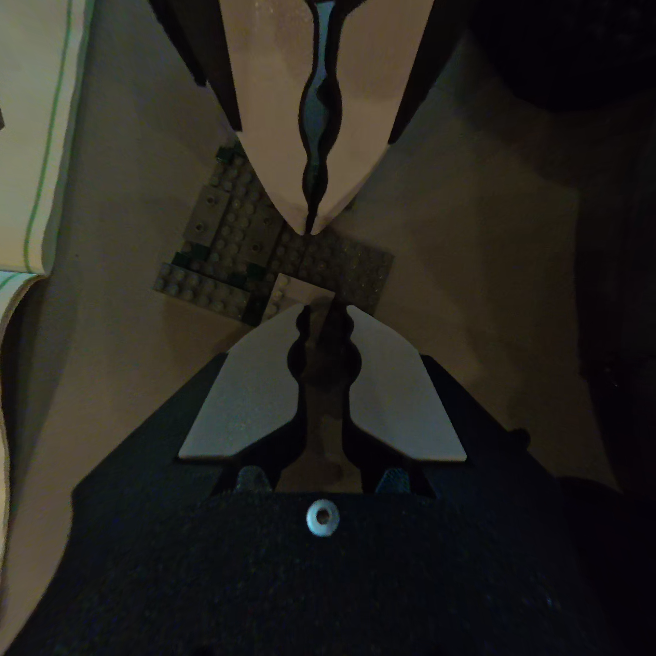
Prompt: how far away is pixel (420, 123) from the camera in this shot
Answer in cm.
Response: 16.3 centimetres

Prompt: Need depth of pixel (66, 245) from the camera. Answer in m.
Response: 0.154 metres

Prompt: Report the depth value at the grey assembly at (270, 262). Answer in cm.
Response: 15.6 centimetres

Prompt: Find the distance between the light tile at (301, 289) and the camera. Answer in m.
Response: 0.151 metres

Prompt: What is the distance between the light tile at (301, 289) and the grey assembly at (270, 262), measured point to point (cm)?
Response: 2.5 centimetres

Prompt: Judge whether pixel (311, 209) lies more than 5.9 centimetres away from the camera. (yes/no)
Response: yes

